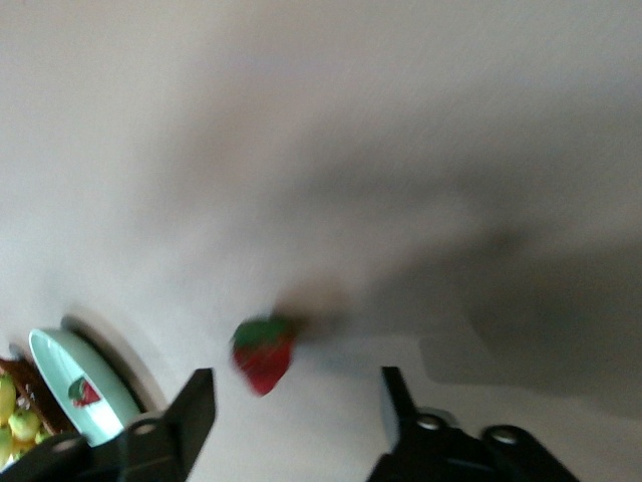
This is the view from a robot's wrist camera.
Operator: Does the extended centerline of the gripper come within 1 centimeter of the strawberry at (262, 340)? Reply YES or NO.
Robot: NO
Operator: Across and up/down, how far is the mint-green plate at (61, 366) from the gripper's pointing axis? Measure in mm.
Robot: Shift 268 millimeters left and 101 millimeters down.
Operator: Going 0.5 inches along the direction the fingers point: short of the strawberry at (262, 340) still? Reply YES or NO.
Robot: YES
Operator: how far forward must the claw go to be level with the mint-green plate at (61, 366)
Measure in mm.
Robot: Still 241 millimeters.
